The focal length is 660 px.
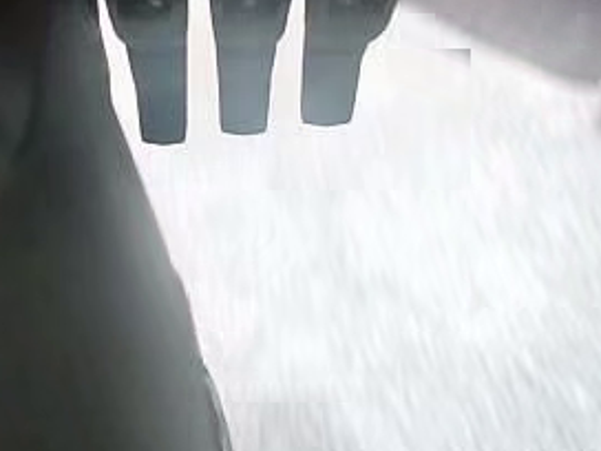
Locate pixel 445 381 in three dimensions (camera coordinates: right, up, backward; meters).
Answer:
(0.112, -0.123, -0.574)

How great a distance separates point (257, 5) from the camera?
9.4 cm

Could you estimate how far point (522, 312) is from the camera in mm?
601

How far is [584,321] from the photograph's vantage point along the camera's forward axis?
1.935ft

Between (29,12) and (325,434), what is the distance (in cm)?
53.6

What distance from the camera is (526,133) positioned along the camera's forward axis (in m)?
0.703

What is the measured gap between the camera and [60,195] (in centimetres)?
6.6

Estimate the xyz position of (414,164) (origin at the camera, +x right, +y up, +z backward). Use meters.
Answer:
(0.112, 0.063, -0.699)

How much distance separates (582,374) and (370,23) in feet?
1.721

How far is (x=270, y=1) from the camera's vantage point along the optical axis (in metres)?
0.093

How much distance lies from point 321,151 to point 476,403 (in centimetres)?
29.0

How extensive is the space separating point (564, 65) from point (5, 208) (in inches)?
30.16

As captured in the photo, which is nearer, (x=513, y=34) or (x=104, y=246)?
(x=104, y=246)

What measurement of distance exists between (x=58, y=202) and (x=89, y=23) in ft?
0.064

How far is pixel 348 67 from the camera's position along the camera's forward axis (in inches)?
4.44

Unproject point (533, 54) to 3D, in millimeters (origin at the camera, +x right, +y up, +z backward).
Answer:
(246, 186, -760)

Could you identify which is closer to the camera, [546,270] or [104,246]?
[104,246]

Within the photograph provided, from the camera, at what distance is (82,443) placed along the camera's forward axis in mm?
79

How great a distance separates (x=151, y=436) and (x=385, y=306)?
0.541 meters

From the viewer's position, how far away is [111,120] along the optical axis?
0.234 ft
